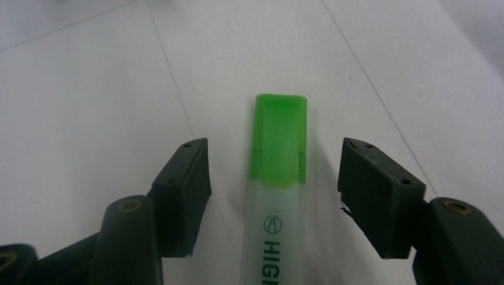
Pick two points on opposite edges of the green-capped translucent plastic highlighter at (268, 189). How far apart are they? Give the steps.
Physical size ≈ 2.3 cm
Edge pixels: (246, 189), (303, 190)
Apparent size = sqrt((303 - 246)^2 + (190 - 189)^2) = 57 px
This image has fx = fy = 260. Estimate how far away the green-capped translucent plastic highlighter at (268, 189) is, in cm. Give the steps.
Depth = focal length * physical size / apparent size = 260 * 2.3 / 57 = 10.5 cm
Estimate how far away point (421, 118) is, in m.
0.12
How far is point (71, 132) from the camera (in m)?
0.13
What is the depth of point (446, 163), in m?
0.12
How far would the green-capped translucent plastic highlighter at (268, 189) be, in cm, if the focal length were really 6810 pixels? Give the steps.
Depth = focal length * physical size / apparent size = 6810 * 2.3 / 57 = 274.8 cm
